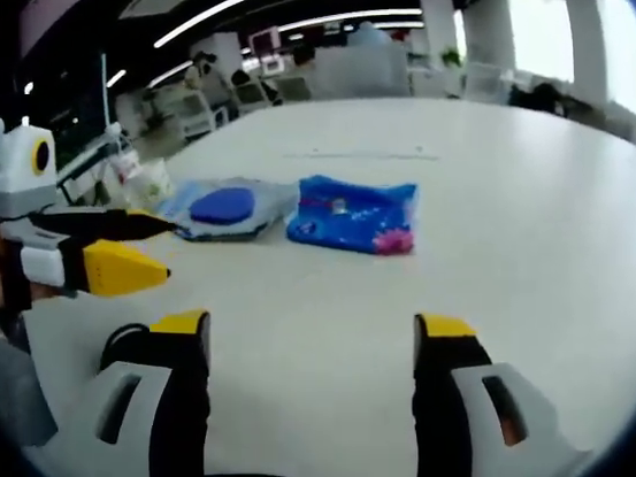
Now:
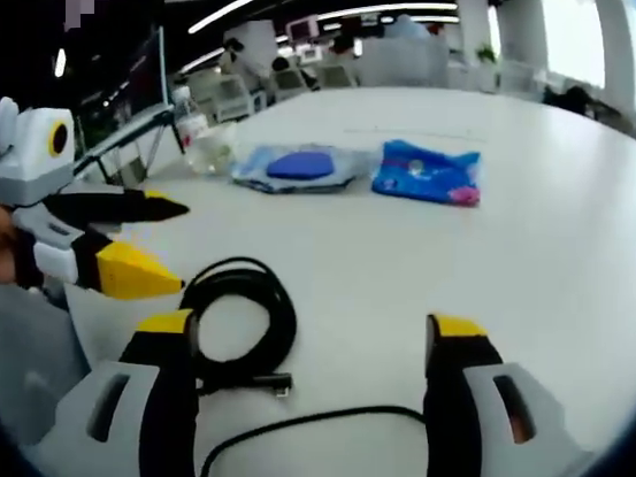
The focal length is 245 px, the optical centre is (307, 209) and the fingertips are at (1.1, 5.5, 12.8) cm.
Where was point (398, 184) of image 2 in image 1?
[316, 229]
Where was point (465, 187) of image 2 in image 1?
[395, 231]
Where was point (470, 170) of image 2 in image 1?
[406, 207]
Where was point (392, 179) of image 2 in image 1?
[310, 224]
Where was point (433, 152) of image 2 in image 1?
[359, 186]
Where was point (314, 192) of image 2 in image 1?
[229, 240]
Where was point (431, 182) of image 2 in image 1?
[356, 225]
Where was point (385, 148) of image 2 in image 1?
[302, 186]
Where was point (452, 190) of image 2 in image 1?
[378, 235]
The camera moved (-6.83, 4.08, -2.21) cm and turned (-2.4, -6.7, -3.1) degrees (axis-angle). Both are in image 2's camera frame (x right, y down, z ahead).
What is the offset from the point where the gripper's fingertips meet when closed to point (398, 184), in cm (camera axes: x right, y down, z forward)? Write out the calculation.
Same point in image 1: (316, 229)
Lens distortion: too large to triangulate
Depth by eye ≈ 27.2 cm
Right of the camera ≈ 10.6 cm
Down from the camera ≈ -2.9 cm
From the fingertips = (right, down, depth) - fingertips = (10.6, -2.9, 27.2) - (1.1, 5.5, 12.8) = (9.5, -8.4, 14.4) cm
Is that point where the fingertips would close? no
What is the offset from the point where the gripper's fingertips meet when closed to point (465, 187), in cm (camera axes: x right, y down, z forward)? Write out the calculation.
Same point in image 1: (395, 231)
Lens distortion: too large to triangulate
Depth by eye ≈ 23.2 cm
Right of the camera ≈ 17.6 cm
Down from the camera ≈ -2.4 cm
From the fingertips = (right, down, depth) - fingertips = (17.6, -2.4, 23.2) - (1.1, 5.5, 12.8) = (16.5, -7.9, 10.4) cm
Is that point where the fingertips would close? no
